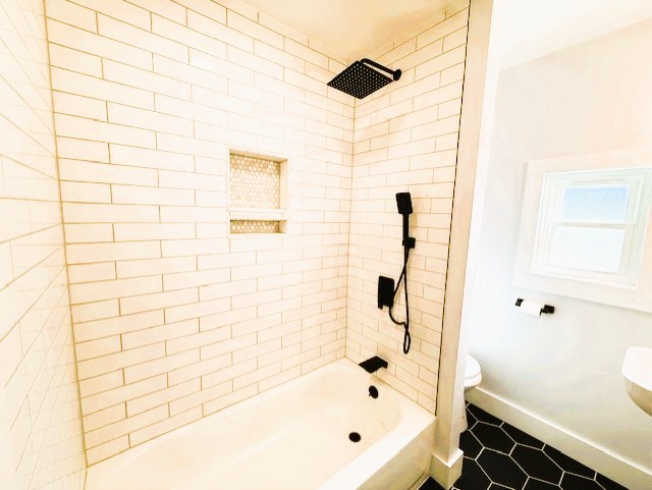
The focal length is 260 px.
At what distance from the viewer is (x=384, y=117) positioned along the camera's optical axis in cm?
173

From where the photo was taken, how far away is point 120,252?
116cm

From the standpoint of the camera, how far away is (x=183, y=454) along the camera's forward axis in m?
1.39

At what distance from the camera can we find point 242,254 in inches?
59.9

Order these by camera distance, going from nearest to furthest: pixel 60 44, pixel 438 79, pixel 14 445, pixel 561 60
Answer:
pixel 14 445, pixel 60 44, pixel 438 79, pixel 561 60

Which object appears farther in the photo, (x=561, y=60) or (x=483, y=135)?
(x=561, y=60)

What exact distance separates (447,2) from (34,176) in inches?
74.0

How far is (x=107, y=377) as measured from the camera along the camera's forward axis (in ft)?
3.90

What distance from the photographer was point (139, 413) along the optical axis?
1287 millimetres

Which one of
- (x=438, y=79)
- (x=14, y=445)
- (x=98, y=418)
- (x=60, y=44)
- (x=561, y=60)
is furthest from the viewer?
(x=561, y=60)

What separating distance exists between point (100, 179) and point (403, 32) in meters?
1.82

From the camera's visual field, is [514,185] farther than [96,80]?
Yes

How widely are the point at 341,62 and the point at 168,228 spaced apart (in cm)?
162

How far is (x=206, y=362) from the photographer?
57.3 inches

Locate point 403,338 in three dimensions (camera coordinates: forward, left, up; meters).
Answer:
(1.69, -0.51, -0.62)

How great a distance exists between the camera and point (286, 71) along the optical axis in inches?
61.9

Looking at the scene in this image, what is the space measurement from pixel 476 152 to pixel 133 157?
1630 millimetres

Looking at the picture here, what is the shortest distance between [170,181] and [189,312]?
2.22 feet

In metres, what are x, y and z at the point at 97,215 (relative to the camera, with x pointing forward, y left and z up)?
(1.10, 0.98, 0.13)

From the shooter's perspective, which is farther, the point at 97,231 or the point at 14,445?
the point at 97,231

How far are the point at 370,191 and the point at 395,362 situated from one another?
1.21 meters

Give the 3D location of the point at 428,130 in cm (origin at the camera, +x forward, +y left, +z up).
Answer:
(150, -60, 66)

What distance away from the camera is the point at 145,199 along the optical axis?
1196 millimetres
